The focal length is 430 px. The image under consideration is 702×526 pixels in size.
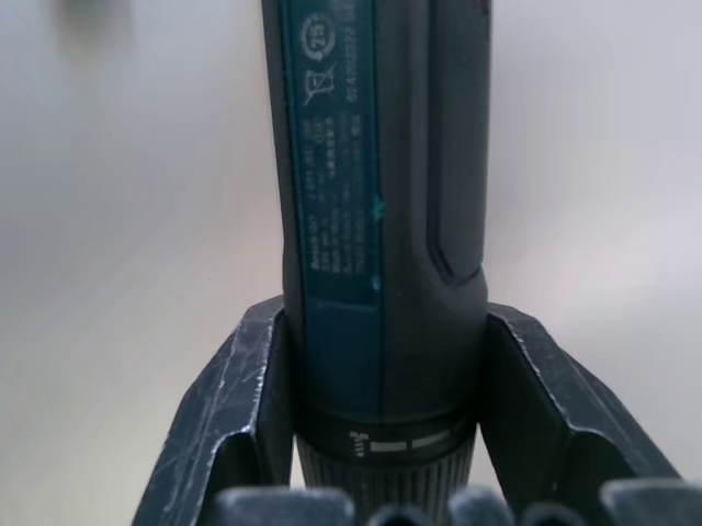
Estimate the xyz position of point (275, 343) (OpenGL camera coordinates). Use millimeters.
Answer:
(-13, -14, -71)

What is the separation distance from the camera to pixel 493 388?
7.8 cm

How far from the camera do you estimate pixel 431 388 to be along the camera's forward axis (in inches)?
2.78

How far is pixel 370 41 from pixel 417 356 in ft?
0.152

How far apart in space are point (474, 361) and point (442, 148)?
37mm

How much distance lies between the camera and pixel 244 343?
0.071 metres

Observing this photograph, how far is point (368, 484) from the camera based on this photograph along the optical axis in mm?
75

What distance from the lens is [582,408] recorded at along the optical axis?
0.060 meters

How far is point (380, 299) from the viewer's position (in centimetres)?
6.4

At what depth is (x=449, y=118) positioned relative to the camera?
61 mm

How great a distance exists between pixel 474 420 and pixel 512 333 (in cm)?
2.1

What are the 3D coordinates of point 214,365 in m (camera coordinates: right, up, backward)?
(-0.022, -0.017, -0.067)

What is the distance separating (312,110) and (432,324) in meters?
0.037

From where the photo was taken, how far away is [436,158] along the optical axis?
0.061 meters

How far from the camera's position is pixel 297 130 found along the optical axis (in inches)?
2.46

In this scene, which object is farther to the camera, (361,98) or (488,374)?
(488,374)

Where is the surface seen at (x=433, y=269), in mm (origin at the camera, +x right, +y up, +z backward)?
(12, -2, -64)

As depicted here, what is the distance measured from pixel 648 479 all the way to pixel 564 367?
0.054ft

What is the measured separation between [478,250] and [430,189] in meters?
0.015
